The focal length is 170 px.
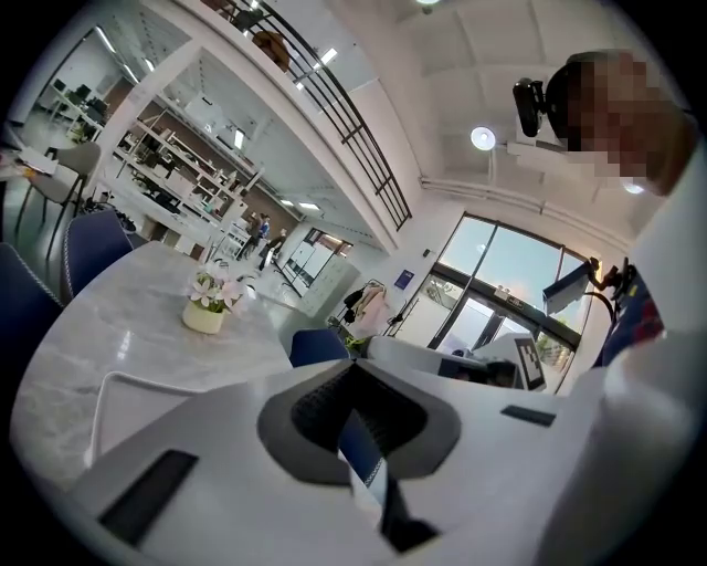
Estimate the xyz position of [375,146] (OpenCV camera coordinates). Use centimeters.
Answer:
(45.8, -269.4, 284.3)

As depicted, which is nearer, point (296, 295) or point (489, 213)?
point (489, 213)

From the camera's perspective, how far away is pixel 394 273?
13.020 feet

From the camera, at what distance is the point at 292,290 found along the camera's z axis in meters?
5.076

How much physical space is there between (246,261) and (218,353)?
4.840 metres

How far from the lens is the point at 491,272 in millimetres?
2995

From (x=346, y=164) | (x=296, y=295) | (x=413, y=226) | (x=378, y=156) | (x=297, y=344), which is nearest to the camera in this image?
(x=297, y=344)

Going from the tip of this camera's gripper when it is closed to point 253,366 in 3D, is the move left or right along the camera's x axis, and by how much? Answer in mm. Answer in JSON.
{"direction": "left", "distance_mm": 313}

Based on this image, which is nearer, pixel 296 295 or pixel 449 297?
pixel 449 297

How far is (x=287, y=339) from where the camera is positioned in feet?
7.995

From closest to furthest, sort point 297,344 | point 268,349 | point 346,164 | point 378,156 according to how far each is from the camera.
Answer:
point 268,349 → point 297,344 → point 346,164 → point 378,156

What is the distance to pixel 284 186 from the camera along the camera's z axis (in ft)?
15.728

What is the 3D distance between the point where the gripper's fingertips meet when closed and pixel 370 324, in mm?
3474

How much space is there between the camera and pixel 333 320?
13.031 ft

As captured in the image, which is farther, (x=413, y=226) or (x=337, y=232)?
(x=337, y=232)

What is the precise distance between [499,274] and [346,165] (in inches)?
146.29

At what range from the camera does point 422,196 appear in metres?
4.553

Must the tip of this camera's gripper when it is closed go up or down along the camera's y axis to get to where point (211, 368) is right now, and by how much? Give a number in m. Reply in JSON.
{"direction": "down", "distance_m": 0.173}

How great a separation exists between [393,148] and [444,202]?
2.059 m

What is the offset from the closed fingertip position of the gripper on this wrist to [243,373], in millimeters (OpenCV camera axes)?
(-314, 211, 277)

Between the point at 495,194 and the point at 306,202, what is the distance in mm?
4895

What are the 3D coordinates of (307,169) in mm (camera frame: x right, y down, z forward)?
(-944, -2325, 3104)

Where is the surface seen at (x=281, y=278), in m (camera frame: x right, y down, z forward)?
(-2.372, -0.052, 5.320)

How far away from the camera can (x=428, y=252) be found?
3774 millimetres

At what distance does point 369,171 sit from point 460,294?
10.445ft

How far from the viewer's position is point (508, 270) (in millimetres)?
2798

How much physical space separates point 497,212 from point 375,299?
3680 millimetres
